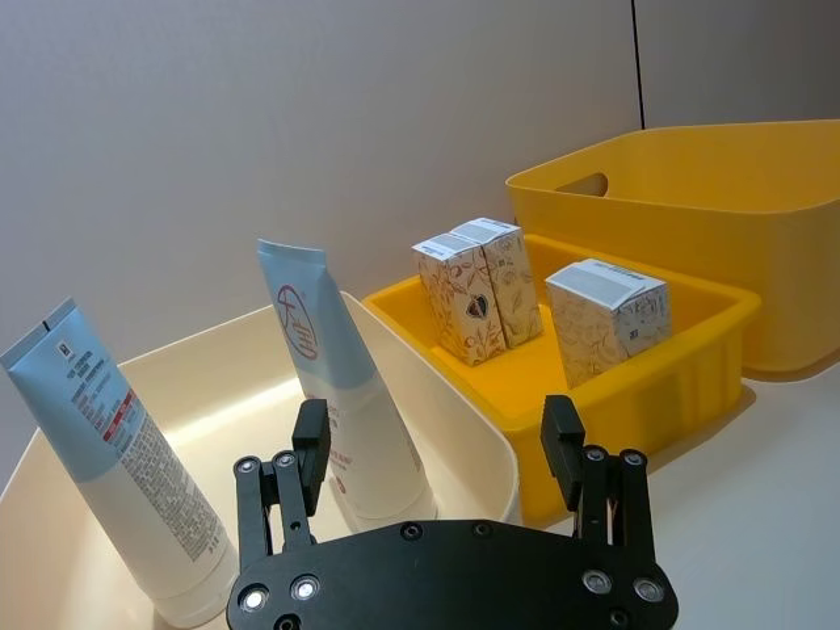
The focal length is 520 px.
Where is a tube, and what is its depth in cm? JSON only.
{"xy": [171, 538], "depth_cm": 25.3}
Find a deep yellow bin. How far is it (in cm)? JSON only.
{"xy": [651, 400], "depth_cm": 27.8}
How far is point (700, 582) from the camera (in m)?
0.231
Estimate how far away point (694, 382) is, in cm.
29.1
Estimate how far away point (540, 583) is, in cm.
11.3
